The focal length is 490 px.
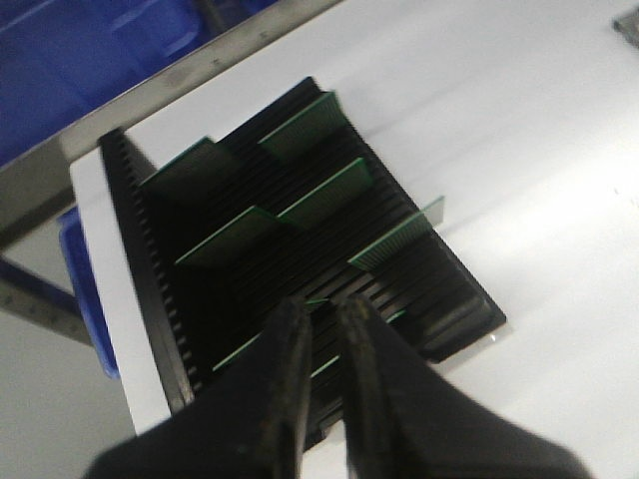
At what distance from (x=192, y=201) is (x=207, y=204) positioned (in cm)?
1.2

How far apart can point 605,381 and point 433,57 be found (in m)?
0.299

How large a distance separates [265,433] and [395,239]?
9.01 inches

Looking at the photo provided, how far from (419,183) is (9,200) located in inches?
16.93

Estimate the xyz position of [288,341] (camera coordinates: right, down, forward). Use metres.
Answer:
(-0.006, 0.024, 0.095)

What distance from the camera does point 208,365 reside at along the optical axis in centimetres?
27.6

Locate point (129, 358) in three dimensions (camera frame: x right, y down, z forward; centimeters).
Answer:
(-15.1, 11.2, 39.0)

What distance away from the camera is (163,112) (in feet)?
1.730

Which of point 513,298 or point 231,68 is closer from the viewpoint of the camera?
point 513,298

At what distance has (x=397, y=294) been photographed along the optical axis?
31.5 cm

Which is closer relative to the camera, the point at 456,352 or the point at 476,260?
the point at 456,352

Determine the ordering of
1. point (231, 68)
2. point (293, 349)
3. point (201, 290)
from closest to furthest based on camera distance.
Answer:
point (293, 349) < point (201, 290) < point (231, 68)

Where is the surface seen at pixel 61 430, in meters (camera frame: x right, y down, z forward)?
(-0.624, 0.514, 1.190)

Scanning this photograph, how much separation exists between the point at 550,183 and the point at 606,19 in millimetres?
170

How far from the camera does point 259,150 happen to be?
1.356 feet

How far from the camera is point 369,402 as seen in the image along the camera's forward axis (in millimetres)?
78

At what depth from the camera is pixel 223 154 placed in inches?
14.81

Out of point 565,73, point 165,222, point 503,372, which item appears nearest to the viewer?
point 503,372

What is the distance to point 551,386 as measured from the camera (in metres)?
0.292

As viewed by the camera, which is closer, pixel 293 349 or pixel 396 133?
pixel 293 349

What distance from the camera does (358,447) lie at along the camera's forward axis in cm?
8.3

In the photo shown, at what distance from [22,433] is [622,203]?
1403 mm

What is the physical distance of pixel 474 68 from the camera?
1.409 ft
